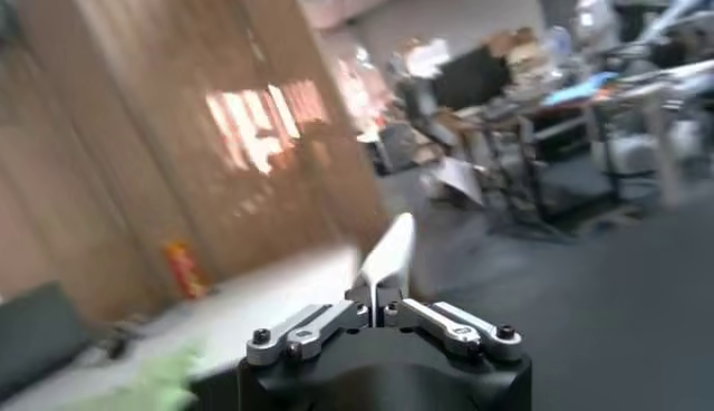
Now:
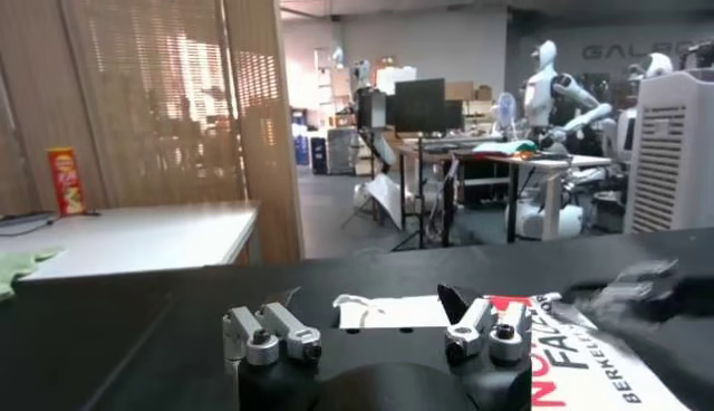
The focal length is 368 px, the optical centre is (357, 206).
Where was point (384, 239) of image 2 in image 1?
[472, 223]
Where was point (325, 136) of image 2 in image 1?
[377, 139]
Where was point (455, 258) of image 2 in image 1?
[606, 249]
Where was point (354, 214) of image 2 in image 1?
[431, 207]
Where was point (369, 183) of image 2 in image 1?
[436, 170]
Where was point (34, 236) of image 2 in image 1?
[177, 330]
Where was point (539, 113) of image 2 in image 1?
[605, 35]
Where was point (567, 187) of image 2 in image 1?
[669, 105]
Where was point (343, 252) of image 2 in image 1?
[435, 249]
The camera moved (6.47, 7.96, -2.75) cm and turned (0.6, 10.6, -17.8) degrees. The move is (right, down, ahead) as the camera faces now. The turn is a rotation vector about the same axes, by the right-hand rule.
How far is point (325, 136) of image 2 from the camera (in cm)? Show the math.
Same point in image 1: (377, 139)
Lens distortion: small
With the camera's turn undone = (377, 139) rotated by (-0.6, -10.6, 17.8) degrees = (329, 142)
Parallax in y = 142 − 136 = 6 px, too small to triangulate
Estimated depth ≈ 647.4 cm
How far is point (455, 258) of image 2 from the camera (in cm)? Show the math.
Same point in image 1: (606, 249)
Lens distortion: small
With the camera's turn undone = (606, 249) rotated by (-0.6, -10.6, 17.8) degrees = (496, 306)
Parallax in y = 306 − 258 = 48 px
Pixels from centre = 306 − 206 = 100 px
Depth = (focal length × move down − pixels from centre × move ahead) / parallax = (368 × 7.96 − 100 × (-2.75)) / 48 = (2929.28 − (-275)) / 48 = 3204.28 / 48 = 66.8 cm
